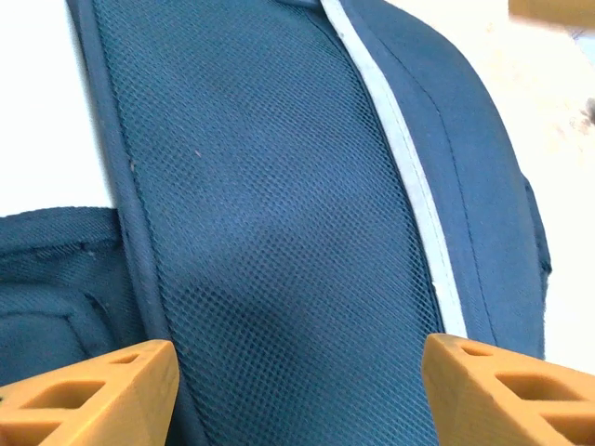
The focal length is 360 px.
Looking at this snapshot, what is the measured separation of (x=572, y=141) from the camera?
391 mm

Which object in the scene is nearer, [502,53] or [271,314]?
[271,314]

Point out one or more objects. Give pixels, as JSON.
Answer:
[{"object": "dark mesh panel", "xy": [279, 186]}]

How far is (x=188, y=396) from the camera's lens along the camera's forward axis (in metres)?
0.098

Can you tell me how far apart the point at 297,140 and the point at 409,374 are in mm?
93

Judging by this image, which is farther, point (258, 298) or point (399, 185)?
point (399, 185)

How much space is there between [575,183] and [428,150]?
1.022 feet

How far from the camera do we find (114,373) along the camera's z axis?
7.3cm

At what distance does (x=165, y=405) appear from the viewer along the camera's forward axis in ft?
0.287

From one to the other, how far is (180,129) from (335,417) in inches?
4.16

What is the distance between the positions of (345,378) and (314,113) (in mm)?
97

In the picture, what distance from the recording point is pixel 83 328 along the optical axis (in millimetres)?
103

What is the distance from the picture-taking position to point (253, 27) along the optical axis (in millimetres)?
148

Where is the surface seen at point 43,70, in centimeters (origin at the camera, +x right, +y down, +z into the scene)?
(-8.5, -5.1, 12.2)

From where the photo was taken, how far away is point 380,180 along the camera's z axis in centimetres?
14.4

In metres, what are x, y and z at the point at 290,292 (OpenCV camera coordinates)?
(-0.001, 0.023, 0.117)

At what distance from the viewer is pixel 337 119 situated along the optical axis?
146 mm

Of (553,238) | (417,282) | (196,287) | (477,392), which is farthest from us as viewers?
(553,238)
